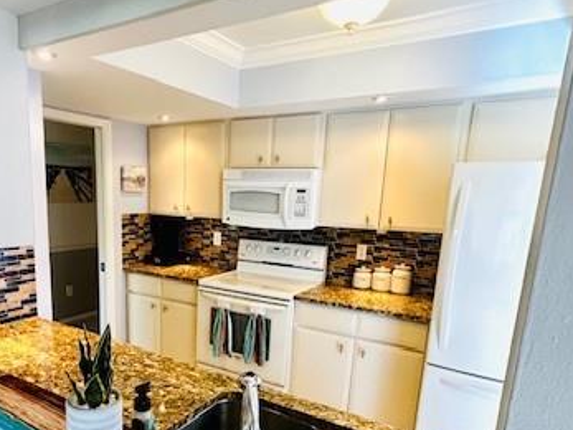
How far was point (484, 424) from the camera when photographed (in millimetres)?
2345

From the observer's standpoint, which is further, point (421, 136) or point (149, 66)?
point (421, 136)

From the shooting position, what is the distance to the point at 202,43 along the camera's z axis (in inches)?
102

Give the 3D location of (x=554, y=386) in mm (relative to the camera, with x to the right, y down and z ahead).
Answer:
(271, 182, 486)

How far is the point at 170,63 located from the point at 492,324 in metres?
2.11

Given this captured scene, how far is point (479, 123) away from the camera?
2823 mm

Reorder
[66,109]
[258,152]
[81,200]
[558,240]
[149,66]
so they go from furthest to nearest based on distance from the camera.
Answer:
[81,200]
[258,152]
[66,109]
[149,66]
[558,240]

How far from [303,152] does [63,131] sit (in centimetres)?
309

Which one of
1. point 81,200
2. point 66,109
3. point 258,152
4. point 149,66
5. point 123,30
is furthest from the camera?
point 81,200

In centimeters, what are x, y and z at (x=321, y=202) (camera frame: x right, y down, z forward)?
(21, -6, 320)

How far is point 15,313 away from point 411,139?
250 centimetres

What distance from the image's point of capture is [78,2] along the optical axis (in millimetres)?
1640

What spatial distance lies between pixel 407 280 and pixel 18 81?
2.58 m

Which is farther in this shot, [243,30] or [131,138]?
[131,138]

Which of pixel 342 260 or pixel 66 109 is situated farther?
pixel 342 260

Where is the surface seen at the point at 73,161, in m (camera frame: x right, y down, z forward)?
(-2.53, -0.63, 4.84)

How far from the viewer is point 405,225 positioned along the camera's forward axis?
9.76ft

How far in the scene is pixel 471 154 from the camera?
2.85 m

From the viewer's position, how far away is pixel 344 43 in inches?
105

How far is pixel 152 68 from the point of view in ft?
7.27

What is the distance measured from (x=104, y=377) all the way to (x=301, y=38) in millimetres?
2301

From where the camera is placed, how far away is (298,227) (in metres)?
3.10

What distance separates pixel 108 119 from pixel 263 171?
1.27 m
